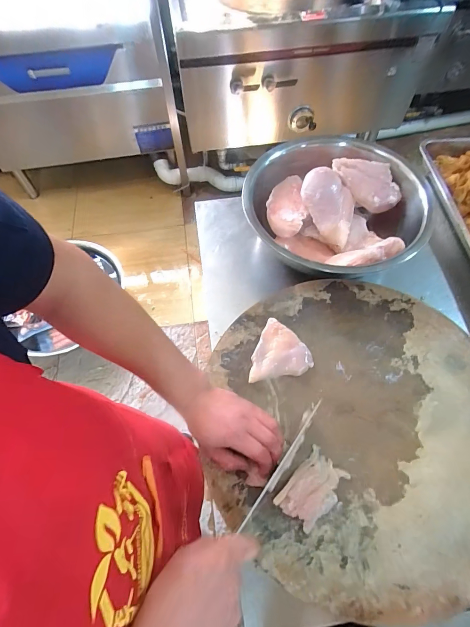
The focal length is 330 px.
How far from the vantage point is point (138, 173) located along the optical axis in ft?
6.180

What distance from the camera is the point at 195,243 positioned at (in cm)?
174.2

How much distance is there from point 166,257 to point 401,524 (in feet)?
4.991

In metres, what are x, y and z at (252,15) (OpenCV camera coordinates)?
(0.069, -1.142, 1.273)

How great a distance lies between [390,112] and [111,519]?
1733 millimetres

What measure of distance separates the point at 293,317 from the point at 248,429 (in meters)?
0.216

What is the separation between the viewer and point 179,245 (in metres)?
1.865

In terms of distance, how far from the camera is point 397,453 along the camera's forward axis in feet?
1.531

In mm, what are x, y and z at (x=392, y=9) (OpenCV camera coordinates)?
(514, -996, 1088)

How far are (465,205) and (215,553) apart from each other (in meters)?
0.784

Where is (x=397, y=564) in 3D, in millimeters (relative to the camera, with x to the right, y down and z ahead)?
(198, 305, 405)

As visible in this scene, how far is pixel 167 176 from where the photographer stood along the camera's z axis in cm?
185.9

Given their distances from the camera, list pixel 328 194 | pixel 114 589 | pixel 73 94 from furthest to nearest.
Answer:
pixel 73 94
pixel 328 194
pixel 114 589

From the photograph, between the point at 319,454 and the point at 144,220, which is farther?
the point at 144,220

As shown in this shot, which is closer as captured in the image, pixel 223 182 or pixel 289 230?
pixel 289 230

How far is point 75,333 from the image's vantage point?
38.4cm

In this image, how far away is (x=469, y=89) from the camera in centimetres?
160.5

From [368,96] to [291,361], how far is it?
1343mm

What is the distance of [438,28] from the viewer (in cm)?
114.6

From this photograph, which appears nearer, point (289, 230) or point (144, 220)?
point (289, 230)

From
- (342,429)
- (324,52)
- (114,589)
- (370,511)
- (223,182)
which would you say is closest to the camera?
(114,589)

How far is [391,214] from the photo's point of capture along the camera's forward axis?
0.727 meters

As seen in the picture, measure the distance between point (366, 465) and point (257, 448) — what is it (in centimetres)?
16.4
